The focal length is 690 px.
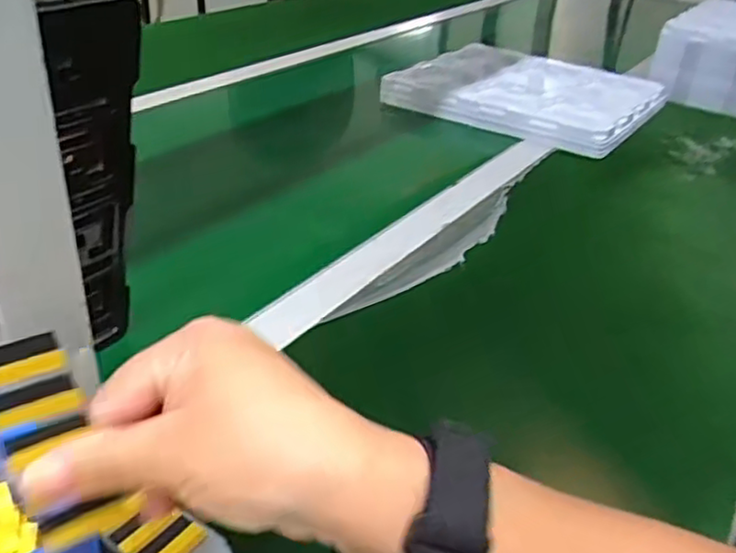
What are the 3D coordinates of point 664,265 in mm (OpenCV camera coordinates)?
(222, -9, 519)

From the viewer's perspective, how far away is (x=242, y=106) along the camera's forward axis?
4.750 feet

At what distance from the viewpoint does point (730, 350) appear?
1.495 ft

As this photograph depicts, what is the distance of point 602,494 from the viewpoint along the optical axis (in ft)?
1.525

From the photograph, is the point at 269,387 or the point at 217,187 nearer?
the point at 269,387

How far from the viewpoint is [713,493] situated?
41.7cm

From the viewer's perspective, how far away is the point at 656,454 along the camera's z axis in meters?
0.449

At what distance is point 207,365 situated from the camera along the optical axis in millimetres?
237

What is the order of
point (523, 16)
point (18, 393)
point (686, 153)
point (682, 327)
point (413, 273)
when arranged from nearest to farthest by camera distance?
point (18, 393) → point (682, 327) → point (413, 273) → point (686, 153) → point (523, 16)

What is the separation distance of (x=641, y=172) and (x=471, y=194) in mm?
184

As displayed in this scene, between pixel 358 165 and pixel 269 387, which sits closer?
pixel 269 387

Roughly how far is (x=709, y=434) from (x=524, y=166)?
1.321 feet

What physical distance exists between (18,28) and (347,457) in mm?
195

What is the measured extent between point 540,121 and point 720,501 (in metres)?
0.497

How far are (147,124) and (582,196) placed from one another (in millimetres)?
1034

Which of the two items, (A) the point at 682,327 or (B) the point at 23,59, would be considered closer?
(B) the point at 23,59

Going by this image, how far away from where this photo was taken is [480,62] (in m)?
1.010

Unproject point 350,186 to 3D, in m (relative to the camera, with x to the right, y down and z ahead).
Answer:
(-0.028, -0.140, 1.084)

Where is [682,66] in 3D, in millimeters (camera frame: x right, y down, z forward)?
(443, -296, 979)

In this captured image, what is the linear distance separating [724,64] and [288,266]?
710 mm

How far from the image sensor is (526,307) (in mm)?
545

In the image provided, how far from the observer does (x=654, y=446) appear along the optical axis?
45.1cm

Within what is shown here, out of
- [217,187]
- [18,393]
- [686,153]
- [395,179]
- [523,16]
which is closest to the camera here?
[18,393]
